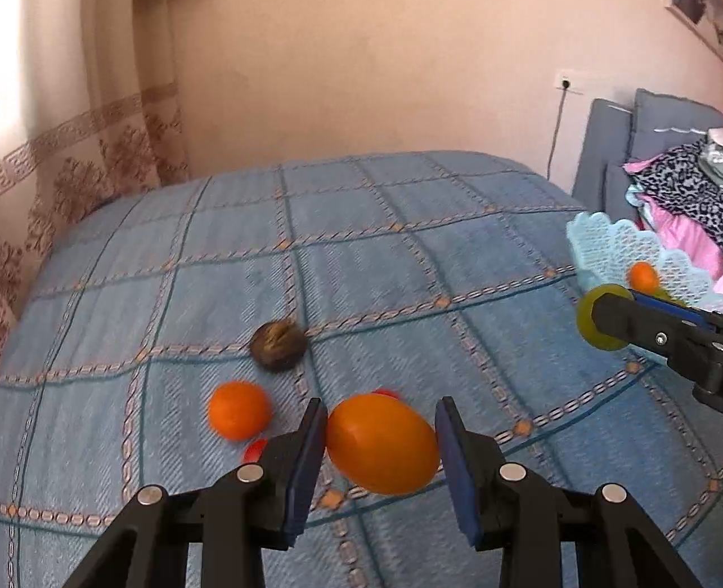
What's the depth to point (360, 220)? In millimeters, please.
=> ~394mm
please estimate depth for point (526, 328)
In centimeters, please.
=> ~26.2cm
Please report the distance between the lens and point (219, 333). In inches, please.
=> ~10.2in
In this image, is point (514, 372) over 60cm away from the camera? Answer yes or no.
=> no
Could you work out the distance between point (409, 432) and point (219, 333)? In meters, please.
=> ~0.200m
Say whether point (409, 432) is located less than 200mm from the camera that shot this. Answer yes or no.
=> yes
